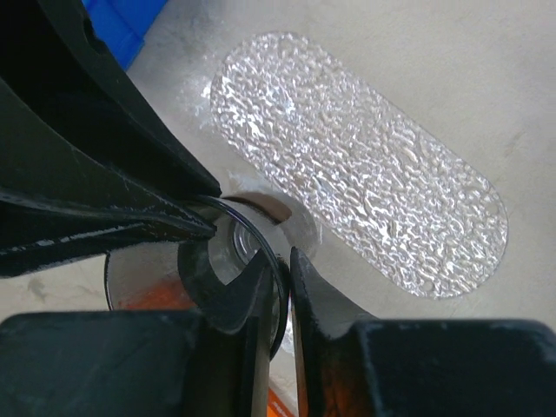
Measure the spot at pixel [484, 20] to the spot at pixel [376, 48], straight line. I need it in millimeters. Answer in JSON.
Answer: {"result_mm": 93}
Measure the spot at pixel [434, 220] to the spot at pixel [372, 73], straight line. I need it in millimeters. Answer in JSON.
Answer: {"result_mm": 137}
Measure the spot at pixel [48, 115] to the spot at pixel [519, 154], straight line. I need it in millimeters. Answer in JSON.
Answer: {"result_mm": 327}
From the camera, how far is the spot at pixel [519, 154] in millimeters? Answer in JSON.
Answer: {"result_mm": 285}
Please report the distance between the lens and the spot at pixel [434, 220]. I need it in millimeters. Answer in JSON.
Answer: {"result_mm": 289}
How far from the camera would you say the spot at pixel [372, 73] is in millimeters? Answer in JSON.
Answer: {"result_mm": 295}
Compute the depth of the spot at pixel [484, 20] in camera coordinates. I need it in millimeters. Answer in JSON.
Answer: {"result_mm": 288}
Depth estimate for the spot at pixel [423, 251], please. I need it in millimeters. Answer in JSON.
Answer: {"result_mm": 290}
